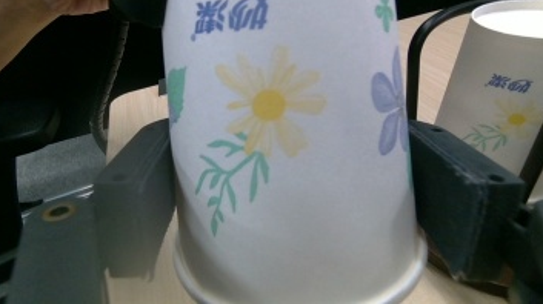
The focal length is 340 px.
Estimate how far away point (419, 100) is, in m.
0.35
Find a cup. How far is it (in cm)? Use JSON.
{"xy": [299, 231], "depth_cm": 6.2}
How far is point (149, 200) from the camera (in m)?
0.07
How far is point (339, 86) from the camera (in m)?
0.06
